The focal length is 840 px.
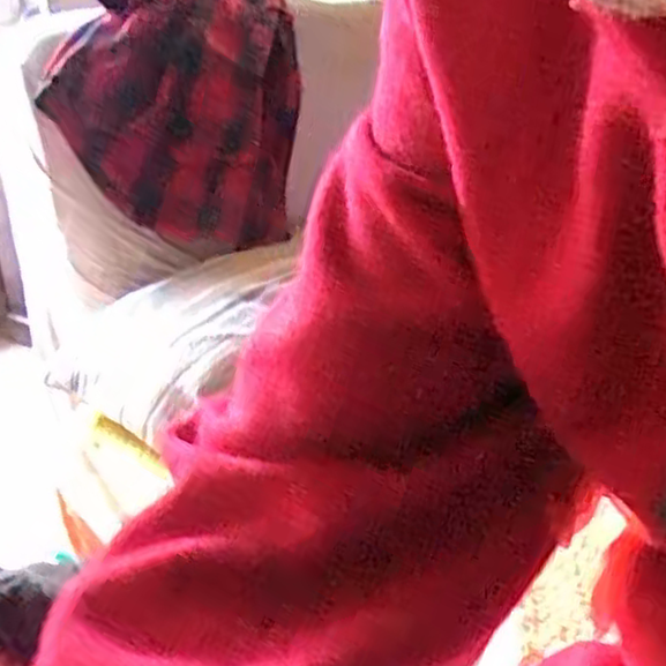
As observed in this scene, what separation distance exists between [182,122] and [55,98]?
146 mm

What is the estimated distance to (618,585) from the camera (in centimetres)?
31.0

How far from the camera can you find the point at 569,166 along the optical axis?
0.755 feet

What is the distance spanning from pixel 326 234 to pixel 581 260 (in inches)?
3.31

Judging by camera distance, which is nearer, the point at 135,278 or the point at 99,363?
the point at 99,363

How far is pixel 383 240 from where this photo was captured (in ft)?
0.855

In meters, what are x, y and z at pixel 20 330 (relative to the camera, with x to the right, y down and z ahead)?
(-1.022, -0.008, 2.746)

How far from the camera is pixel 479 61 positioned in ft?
0.763

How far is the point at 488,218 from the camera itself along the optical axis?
9.40 inches

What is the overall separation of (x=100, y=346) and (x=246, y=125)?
0.333 m

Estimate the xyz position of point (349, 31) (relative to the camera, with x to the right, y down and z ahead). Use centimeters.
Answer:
(2.3, -42.5, 118.3)

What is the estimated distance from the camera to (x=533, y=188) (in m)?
0.235

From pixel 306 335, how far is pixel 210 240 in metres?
0.779

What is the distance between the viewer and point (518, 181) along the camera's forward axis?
23.6cm

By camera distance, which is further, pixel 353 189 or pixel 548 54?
pixel 353 189

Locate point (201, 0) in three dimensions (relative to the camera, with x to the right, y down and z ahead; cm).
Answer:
(-16.4, -41.3, 104.1)

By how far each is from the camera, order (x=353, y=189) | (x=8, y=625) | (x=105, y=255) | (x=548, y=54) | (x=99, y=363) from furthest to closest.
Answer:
1. (x=105, y=255)
2. (x=99, y=363)
3. (x=8, y=625)
4. (x=353, y=189)
5. (x=548, y=54)

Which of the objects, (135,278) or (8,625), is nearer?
(8,625)

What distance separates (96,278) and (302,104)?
0.351 m

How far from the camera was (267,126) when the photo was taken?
104.4cm

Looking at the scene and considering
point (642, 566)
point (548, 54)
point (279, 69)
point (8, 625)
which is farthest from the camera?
point (279, 69)

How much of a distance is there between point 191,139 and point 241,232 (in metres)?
0.127

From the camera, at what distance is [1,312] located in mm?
2718
